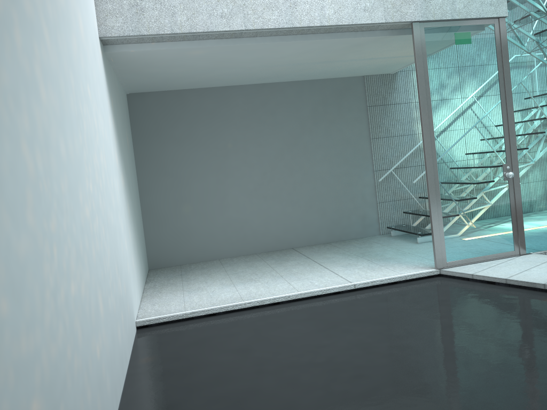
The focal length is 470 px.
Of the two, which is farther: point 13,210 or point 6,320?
point 13,210

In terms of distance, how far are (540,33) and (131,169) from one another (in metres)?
3.94

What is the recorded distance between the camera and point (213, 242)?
5530mm

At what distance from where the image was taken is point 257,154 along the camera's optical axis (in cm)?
562

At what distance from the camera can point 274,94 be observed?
565cm

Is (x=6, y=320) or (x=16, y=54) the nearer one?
(x=6, y=320)

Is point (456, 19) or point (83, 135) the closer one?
point (83, 135)

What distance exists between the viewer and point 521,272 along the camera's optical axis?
3.57m

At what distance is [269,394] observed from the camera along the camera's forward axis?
7.30ft

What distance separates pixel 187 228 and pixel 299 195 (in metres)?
1.39

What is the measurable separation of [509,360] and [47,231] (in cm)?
214

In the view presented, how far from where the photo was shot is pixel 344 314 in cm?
326

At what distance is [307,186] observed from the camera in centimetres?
576

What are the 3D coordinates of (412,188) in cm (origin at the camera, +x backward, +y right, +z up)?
(-604, 177, 1)

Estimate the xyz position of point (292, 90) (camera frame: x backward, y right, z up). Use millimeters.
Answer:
(-5694, 235, 1181)

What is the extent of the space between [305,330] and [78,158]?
1778 millimetres

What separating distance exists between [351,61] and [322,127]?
1.04 meters

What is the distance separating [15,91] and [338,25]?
2.91 metres

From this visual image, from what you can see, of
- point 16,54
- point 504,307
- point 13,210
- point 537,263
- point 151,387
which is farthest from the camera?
point 537,263

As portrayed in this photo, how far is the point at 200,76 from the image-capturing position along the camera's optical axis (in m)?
4.80

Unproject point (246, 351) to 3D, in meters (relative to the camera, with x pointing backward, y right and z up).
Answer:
(-2.79, -0.16, -0.96)

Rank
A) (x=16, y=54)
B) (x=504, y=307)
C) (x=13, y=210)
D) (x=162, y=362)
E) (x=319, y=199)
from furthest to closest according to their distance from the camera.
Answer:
(x=319, y=199), (x=504, y=307), (x=162, y=362), (x=16, y=54), (x=13, y=210)

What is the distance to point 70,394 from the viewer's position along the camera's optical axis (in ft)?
4.74
